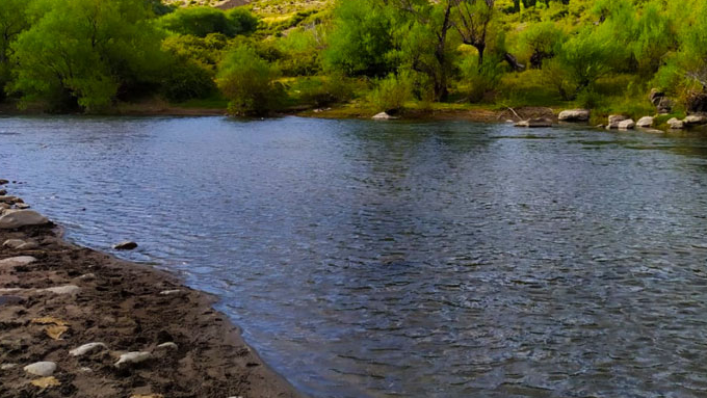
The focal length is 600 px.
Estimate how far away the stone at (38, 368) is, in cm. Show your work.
Edges: (23, 370), (57, 368)
True span ≈ 32.7 cm
Apparent span = sqrt((57 - 23)^2 + (370 - 368)^2) = 34 px
Depth = focal length * true span / apparent span = 600 * 32.7 / 34 = 577.1 cm
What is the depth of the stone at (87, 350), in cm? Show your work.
Edges: (70, 354), (104, 343)
True span ≈ 38.5 cm
Apparent span = sqrt((104 - 70)^2 + (354 - 343)^2) = 36 px
Depth = focal length * true span / apparent span = 600 * 38.5 / 36 = 641.7 cm
